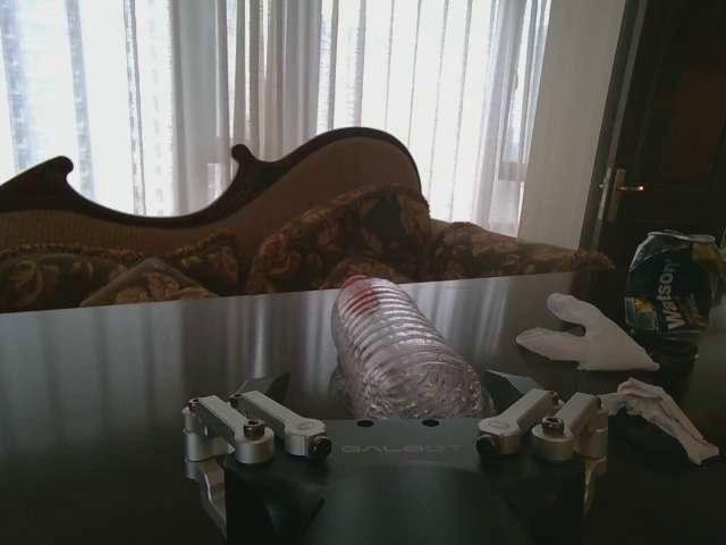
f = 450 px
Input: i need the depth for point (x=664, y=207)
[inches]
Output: 82.8 in
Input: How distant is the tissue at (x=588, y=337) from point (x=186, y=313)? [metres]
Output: 0.339 m
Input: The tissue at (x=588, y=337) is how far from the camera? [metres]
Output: 0.353 m
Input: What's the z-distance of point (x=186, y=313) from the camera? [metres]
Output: 0.397 m
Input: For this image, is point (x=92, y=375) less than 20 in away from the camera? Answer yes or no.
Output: Yes
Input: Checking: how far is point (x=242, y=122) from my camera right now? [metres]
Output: 2.133 m
